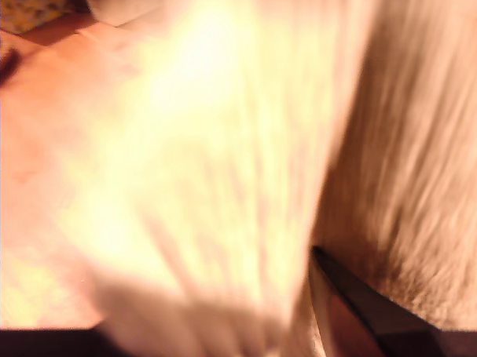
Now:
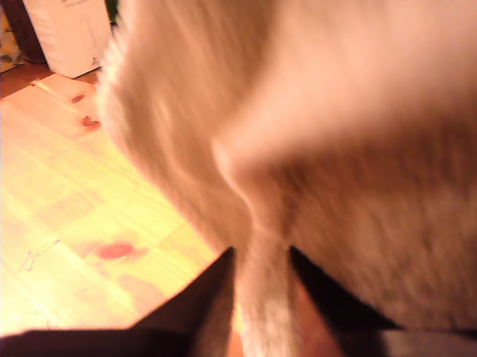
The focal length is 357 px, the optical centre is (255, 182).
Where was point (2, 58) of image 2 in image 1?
[49, 6]
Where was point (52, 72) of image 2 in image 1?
[95, 20]
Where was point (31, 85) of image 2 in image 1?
[76, 33]
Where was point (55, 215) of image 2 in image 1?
[91, 159]
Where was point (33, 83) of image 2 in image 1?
[78, 31]
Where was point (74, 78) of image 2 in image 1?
[117, 27]
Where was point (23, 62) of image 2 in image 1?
[70, 11]
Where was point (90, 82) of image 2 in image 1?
[133, 31]
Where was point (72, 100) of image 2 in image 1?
[115, 48]
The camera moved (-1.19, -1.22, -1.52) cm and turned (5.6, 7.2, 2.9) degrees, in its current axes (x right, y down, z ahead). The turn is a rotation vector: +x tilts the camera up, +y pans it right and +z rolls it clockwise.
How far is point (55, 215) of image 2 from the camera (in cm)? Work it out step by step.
In image 1: (91, 159)
Lens distortion: small
Without the rotation = (91, 159) rotated by (-5.6, -7.2, -2.9) degrees = (33, 204)
Parallax in x = 33 - 55 = -22 px
Pixels from centre = 33 - 255 = -222 px
Depth = (focal length * move right - pixels from centre * move ahead) / parallax = (357 * (-1.19) - (-222) * (-1.52)) / (-22) = (-424.83 - 337.44) / (-22) = -762.27 / (-22) = 34.6 cm
